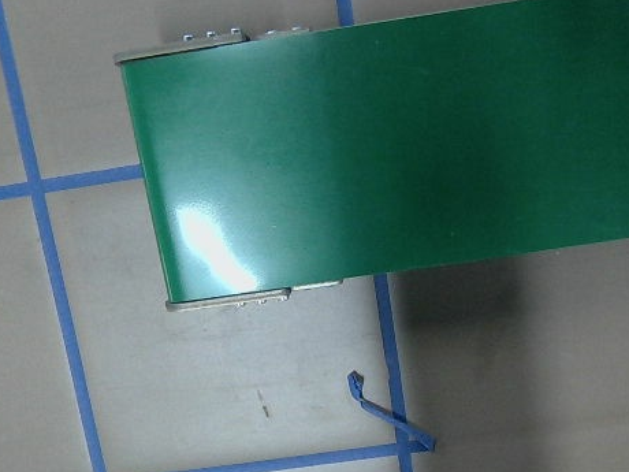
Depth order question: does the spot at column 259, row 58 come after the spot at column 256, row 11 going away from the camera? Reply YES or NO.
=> NO
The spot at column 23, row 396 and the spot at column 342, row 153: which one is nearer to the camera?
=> The spot at column 342, row 153 is the nearer one.
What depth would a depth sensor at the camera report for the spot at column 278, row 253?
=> I'd estimate 39.6 centimetres.
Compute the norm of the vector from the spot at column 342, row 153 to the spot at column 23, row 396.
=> Close to 31.8 centimetres.
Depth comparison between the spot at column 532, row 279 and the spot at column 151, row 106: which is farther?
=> Probably the spot at column 532, row 279.
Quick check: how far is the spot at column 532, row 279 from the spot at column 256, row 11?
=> About 27.5 centimetres apart.
